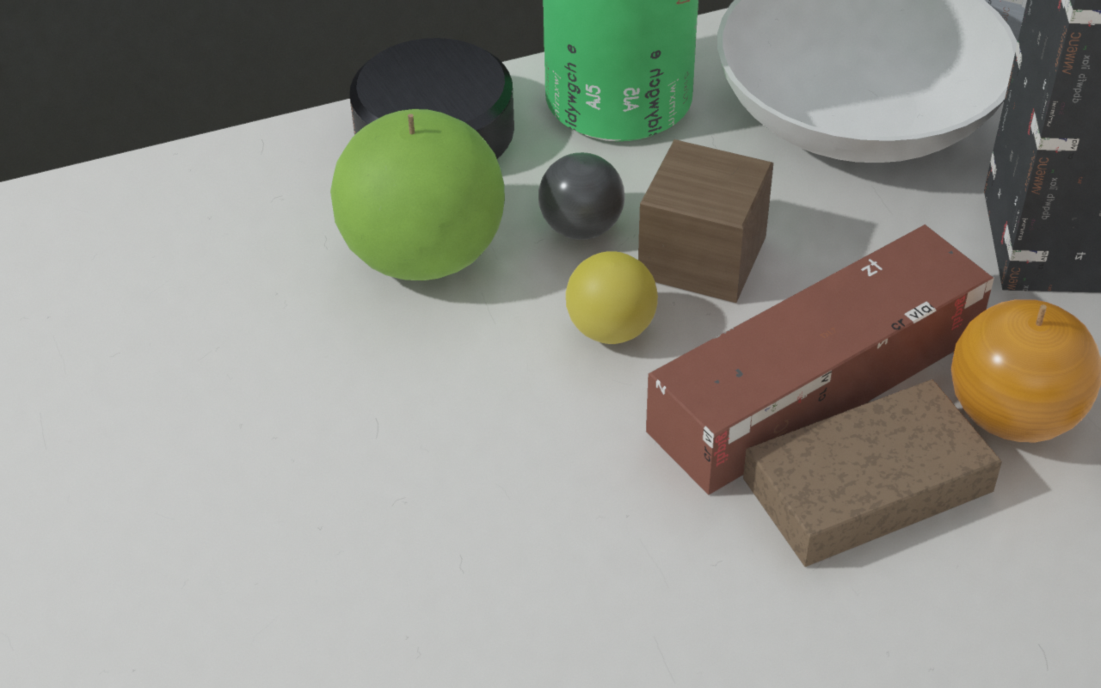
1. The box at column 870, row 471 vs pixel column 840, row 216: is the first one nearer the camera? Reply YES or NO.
YES.
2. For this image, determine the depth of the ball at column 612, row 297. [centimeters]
75.9 cm.
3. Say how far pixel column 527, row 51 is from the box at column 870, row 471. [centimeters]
77.4 cm.
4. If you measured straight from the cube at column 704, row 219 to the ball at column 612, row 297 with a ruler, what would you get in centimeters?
5.9 cm.
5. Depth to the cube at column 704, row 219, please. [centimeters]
77.6 cm.
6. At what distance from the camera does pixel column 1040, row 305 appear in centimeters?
72.3 cm.
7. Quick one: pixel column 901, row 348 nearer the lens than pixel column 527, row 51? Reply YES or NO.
YES.
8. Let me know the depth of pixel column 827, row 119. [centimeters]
89.6 cm.
